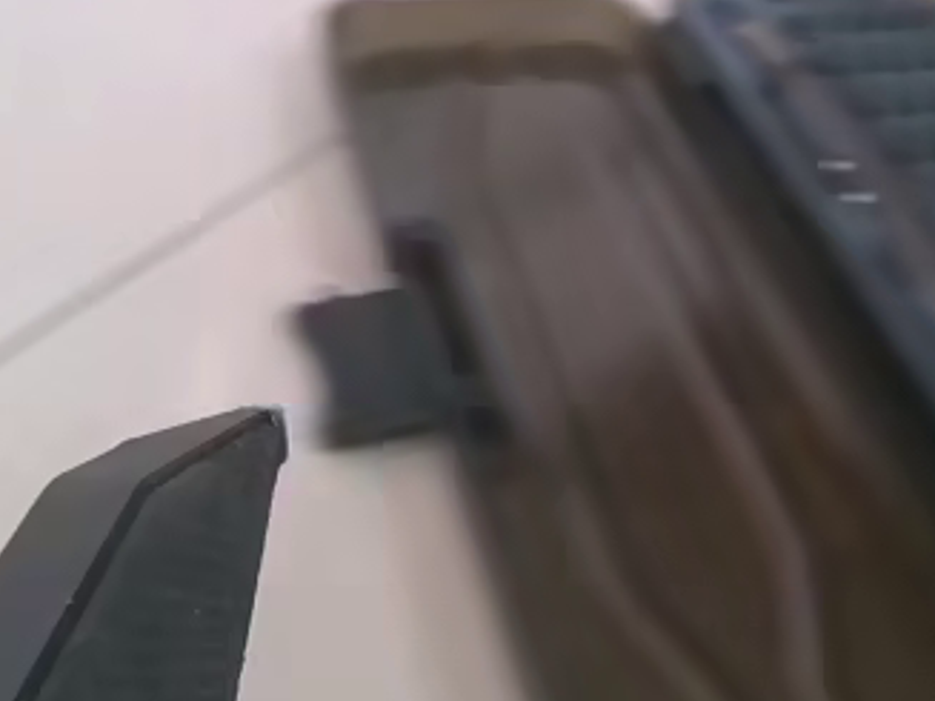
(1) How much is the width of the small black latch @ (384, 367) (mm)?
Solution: 22 millimeters.
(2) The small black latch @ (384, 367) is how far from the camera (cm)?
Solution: 20.4 centimeters.
